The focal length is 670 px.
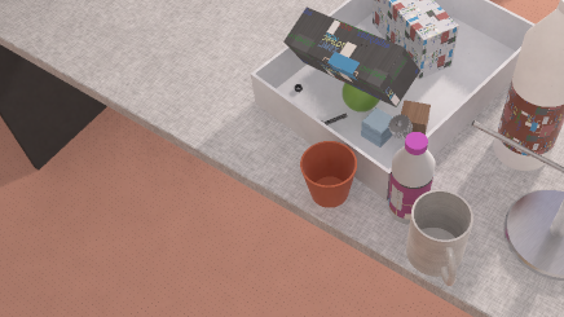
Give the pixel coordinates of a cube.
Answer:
(377, 127)

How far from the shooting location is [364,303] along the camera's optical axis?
1610mm

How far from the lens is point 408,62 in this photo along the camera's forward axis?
39.87 inches

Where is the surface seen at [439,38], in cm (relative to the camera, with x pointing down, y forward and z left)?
(-20.0, 111.7, -26.1)

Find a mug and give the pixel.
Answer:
(439, 224)

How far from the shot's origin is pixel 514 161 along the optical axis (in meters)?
1.045

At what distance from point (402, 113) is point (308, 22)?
0.699ft

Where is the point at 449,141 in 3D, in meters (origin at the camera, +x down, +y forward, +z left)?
(-0.027, 1.101, -0.274)

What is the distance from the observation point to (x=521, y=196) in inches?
40.04

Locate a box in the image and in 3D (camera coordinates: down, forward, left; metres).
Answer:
(414, 22), at (-0.228, 1.129, -0.223)

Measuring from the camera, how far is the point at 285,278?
5.459ft

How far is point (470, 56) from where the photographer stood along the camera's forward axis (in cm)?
120.4

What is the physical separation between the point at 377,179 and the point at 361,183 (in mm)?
49

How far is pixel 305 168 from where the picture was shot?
1024 mm

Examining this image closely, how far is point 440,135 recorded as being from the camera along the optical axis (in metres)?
1.052
